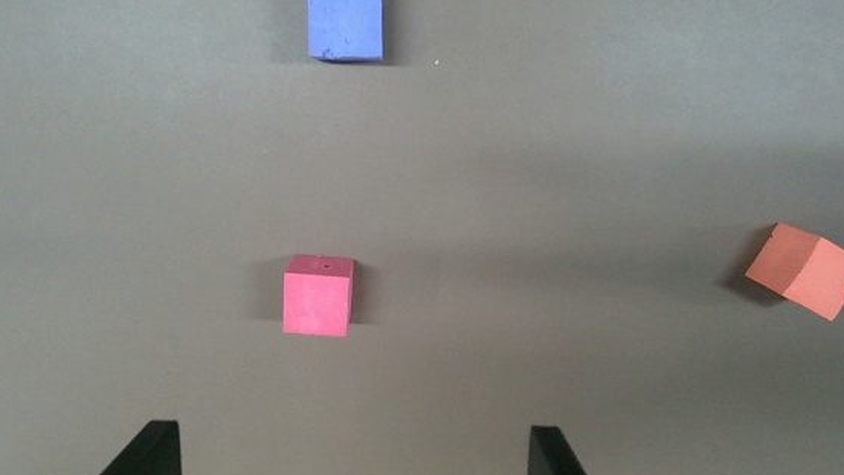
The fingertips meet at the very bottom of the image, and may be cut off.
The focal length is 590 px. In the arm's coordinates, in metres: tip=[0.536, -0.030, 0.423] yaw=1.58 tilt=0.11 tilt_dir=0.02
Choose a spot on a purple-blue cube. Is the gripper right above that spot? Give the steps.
Purple-blue cube: at (345, 23)
Where the gripper would land: (380, 211)
Offset right in the image: about -0.024 m
Offset up in the image: about 0.167 m
Image right, in the arm's axes = (cos(yaw), sin(yaw)) = (cos(1.58), sin(1.58)) = (-0.009, 1.000)
Image up, in the arm's axes = (-sin(yaw), cos(yaw)) = (-1.000, -0.009)
Move = offset right * image right + offset up * image up = -0.024 * (-0.009, 1.000) + 0.167 * (-1.000, -0.009) = (-0.167, -0.026) m
Target = tip + move = (0.536, -0.030) + (-0.167, -0.026) = (0.369, -0.056) m
Distance to move = sqrt((-0.167)^2 + (-0.026)^2) = 0.169 m
Lined up (within 0.02 m)? 0.169 >= 0.02, so no
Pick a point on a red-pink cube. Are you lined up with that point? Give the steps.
Red-pink cube: at (319, 295)
Where the gripper would land: (380, 211)
Offset right in the image: about -0.058 m
Offset up in the image: about -0.069 m
Image right, in the arm's axes = (cos(yaw), sin(yaw)) = (cos(1.58), sin(1.58)) = (-0.009, 1.000)
Image up, in the arm's axes = (-sin(yaw), cos(yaw)) = (-1.000, -0.009)
Move = offset right * image right + offset up * image up = -0.058 * (-0.009, 1.000) + (-0.069) * (-1.000, -0.009) = (0.070, -0.057) m
Target = tip + move = (0.536, -0.030) + (0.070, -0.057) = (0.606, -0.087) m
Distance to move = sqrt(0.070^2 + (-0.057)^2) = 0.090 m
Lined up (within 0.02 m)? 0.090 >= 0.02, so no
